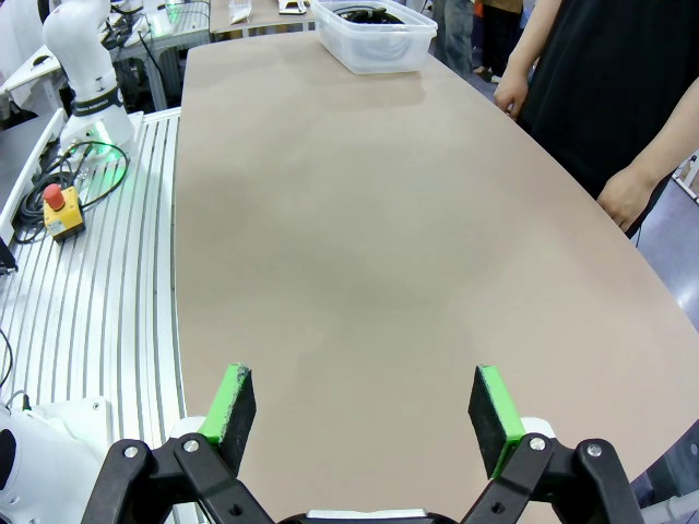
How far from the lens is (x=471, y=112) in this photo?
2.217 ft

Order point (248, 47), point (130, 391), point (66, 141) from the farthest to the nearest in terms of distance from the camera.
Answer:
point (248, 47) → point (66, 141) → point (130, 391)

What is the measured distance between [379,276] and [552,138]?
55.0 centimetres

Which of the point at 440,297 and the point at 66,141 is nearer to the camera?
the point at 440,297

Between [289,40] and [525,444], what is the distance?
42.44 inches

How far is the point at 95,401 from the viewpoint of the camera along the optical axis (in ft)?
1.40

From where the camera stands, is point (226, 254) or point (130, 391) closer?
point (226, 254)

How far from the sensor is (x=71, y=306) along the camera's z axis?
53.6cm

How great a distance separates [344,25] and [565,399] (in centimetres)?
72.8

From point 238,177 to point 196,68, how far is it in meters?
0.49

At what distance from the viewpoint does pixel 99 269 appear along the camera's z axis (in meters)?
0.59

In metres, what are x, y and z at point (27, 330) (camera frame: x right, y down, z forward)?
(-0.539, 0.097, 0.496)

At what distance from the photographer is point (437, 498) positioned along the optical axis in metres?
0.27

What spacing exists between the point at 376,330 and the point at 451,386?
0.294 feet

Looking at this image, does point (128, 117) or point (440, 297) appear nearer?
point (440, 297)

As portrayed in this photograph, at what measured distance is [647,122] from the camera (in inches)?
20.82

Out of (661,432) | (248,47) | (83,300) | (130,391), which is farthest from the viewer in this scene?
(248,47)

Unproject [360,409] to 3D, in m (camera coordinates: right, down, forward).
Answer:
(0.009, 0.118, 0.323)

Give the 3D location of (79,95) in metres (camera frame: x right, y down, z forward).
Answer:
(-0.614, -0.400, 0.679)

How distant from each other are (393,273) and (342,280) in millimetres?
56

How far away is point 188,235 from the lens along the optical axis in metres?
0.45

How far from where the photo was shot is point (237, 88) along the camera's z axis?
709mm

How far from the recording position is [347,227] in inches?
18.17
